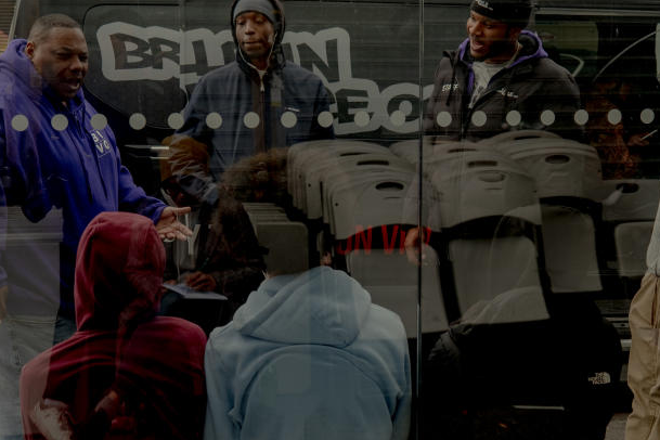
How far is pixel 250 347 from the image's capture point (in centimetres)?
240

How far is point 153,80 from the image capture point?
242 cm

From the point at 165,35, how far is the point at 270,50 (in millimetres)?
254

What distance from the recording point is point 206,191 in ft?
8.09

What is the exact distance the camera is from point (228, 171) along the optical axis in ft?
8.04

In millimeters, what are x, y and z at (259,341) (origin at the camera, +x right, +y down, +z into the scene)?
(-169, 293, 2416)

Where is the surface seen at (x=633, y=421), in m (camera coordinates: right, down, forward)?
(0.91, 0.60, 2.97)

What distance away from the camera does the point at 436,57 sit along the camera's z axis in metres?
2.53

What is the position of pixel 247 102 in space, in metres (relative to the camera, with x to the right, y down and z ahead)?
(-0.20, -0.28, 2.44)

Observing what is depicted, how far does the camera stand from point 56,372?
2335 mm

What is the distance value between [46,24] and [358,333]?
1.05m

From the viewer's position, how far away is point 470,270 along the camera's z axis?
105 inches

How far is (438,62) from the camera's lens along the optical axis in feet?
8.31

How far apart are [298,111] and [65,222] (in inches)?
24.5

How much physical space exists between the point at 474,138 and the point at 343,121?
0.36 metres

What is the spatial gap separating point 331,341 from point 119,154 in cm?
68

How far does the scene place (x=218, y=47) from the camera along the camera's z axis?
8.01 ft

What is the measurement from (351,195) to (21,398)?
0.94 metres
